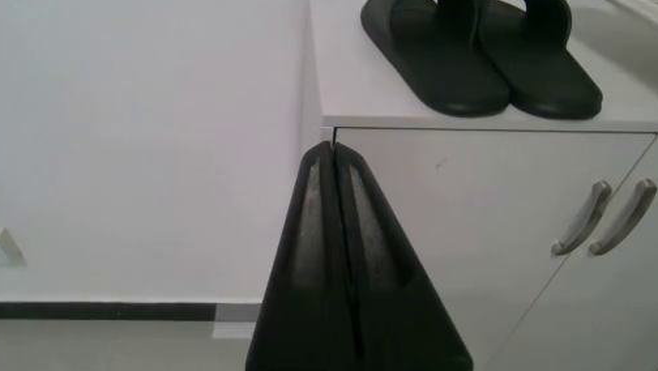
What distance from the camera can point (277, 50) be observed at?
0.608 metres

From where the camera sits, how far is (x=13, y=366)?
0.911 m

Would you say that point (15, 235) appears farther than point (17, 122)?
Yes

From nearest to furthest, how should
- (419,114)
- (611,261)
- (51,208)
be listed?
(419,114)
(611,261)
(51,208)

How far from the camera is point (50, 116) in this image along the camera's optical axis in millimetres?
639

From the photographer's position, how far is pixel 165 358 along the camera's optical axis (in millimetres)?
970

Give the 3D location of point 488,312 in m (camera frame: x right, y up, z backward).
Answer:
(0.200, -0.160, -0.553)

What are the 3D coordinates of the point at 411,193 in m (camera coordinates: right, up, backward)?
(0.073, -0.007, -0.388)

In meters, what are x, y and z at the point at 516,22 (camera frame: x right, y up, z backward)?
(0.192, 0.168, -0.447)

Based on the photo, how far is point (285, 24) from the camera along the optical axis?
1.920ft

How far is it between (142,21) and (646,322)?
0.807 m

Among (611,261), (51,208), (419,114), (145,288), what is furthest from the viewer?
(145,288)

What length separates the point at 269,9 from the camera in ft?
1.880

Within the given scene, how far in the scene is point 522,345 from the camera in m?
0.629

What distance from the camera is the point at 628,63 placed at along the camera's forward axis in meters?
0.443

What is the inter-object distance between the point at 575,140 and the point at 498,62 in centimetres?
9.2

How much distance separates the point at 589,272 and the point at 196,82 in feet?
1.888

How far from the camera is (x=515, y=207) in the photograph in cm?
41.7

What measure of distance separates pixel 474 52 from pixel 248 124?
39.4cm

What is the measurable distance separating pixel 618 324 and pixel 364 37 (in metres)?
0.523

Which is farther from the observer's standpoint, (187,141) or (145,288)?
(145,288)

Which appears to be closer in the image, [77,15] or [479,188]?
[479,188]

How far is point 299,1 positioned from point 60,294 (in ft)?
2.807
